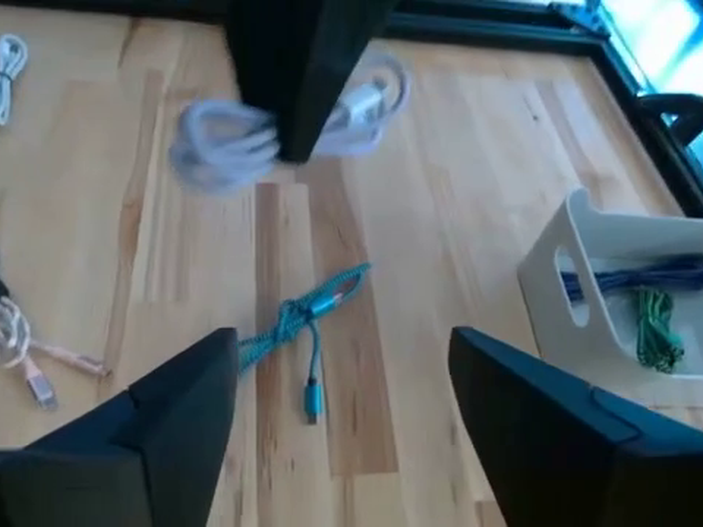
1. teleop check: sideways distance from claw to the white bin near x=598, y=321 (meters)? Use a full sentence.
To line the gripper up with the white bin near x=598, y=321, it needs to move 0.164 m right.
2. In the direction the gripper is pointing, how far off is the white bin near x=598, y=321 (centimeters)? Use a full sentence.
In the gripper's forward direction, the gap from the tips to the white bin near x=598, y=321 measures 15.8 cm.
